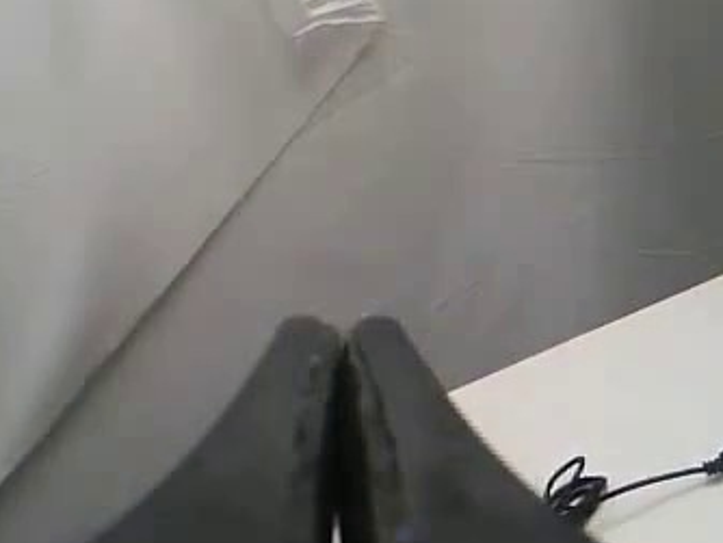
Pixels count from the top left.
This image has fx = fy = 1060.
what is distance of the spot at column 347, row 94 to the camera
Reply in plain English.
It's about 101.6cm away.
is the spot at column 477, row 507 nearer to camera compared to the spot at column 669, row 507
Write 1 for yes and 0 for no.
1
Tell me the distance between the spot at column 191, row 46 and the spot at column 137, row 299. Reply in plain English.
27.1cm or so.
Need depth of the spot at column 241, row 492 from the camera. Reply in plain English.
Depth: 8.0cm.
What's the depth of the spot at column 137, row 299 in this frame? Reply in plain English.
About 111.1cm.
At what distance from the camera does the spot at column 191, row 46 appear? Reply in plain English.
That's 102.9cm.
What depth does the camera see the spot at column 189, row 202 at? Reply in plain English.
Maybe 107.5cm.
